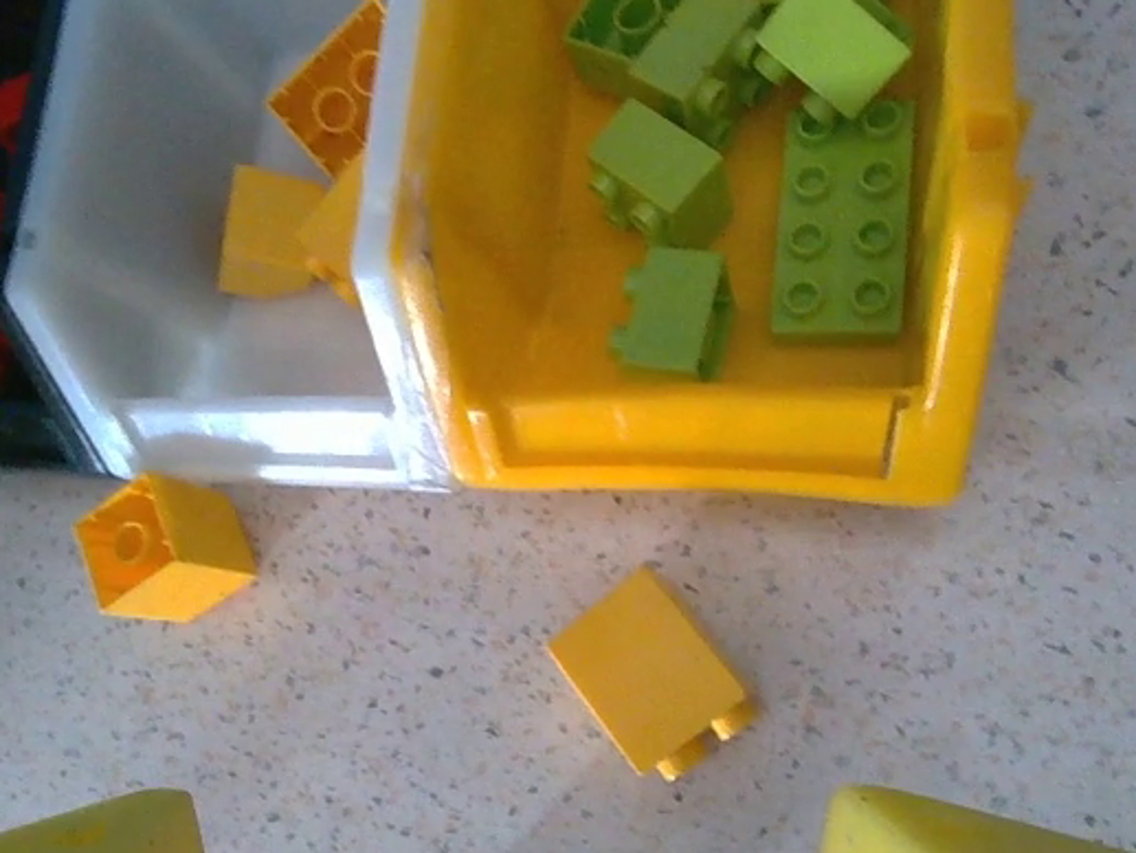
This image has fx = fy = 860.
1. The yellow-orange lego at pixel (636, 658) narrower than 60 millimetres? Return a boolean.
true
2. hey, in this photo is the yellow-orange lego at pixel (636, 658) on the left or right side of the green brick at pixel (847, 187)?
left
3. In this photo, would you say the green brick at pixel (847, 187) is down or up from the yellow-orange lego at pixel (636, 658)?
up
